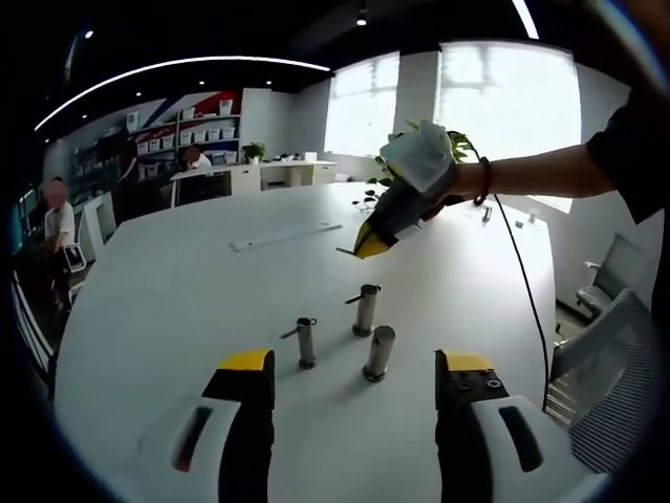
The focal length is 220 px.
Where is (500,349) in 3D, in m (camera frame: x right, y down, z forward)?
(0.227, 0.136, 0.222)

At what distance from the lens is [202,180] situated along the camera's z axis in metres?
3.459

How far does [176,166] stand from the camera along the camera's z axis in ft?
12.145

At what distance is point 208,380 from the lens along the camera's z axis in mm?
179

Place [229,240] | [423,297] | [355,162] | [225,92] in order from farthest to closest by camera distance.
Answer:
[225,92] > [355,162] > [229,240] > [423,297]

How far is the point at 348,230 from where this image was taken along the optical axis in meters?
0.596

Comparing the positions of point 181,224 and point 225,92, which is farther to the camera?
point 225,92

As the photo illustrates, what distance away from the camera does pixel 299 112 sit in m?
4.784

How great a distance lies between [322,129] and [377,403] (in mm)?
4862

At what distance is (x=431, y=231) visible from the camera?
641mm

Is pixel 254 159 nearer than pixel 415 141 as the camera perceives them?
No

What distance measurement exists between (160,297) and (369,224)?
364mm

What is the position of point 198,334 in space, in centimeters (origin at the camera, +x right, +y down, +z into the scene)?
(-17.9, 10.6, 23.5)

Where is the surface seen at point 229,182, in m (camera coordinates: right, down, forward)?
(-1.456, -0.935, 2.693)

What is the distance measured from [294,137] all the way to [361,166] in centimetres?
268.4

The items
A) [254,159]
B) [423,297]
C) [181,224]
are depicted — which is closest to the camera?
[423,297]

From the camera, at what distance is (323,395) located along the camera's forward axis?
7.27 inches

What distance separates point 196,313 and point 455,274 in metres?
0.473

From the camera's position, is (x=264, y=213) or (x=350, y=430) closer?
(x=350, y=430)

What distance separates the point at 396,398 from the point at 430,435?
5.4 cm

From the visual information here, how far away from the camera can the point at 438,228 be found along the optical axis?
66.2cm

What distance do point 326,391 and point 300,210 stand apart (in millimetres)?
631

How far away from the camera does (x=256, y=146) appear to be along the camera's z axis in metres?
3.015
